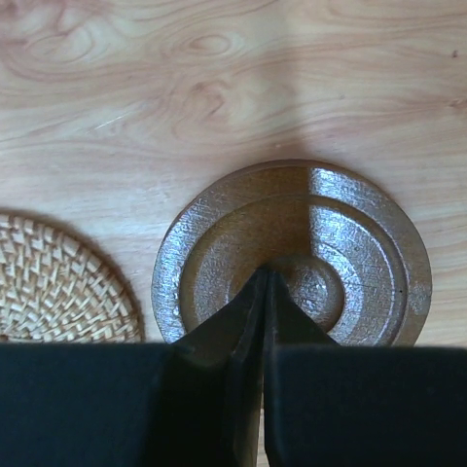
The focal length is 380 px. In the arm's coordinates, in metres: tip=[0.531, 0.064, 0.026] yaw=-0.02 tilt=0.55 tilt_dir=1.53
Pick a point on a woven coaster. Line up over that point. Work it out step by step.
Woven coaster: at (45, 289)
Where the gripper would land: (267, 273)
Gap right in the image: about -0.090 m
Gap up in the image: about -0.005 m
Image right, in the arm's axes = (cos(yaw), sin(yaw)) = (cos(-0.02), sin(-0.02)) = (1.000, -0.020)
Image up, in the arm's axes = (-sin(yaw), cos(yaw)) = (0.020, 1.000)
Move = gap right * image right + gap up * image up = -0.090 * (1.000, -0.020) + (-0.005) * (0.020, 1.000) = (-0.090, -0.003) m
New position = tip + move = (0.531, 0.064) + (-0.090, -0.003) = (0.441, 0.061) m
Length of the move = sqrt((-0.090)^2 + (-0.003)^2) = 0.090 m
Already lined up (within 0.02 m)? 0.090 >= 0.02, so no
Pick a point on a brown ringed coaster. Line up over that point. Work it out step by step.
Brown ringed coaster: at (347, 250)
Where the gripper would land: (267, 273)
Gap right in the image: about 0.031 m
Gap up in the image: about 0.014 m
Image right, in the arm's axes = (cos(yaw), sin(yaw)) = (cos(-0.02), sin(-0.02)) = (1.000, -0.020)
Image up, in the arm's axes = (-sin(yaw), cos(yaw)) = (0.020, 1.000)
Move = gap right * image right + gap up * image up = 0.031 * (1.000, -0.020) + 0.014 * (0.020, 1.000) = (0.031, 0.013) m
New position = tip + move = (0.531, 0.064) + (0.031, 0.013) = (0.562, 0.077) m
Length of the move = sqrt(0.031^2 + 0.013^2) = 0.034 m
Already lined up (within 0.02 m)? 0.034 >= 0.02, so no
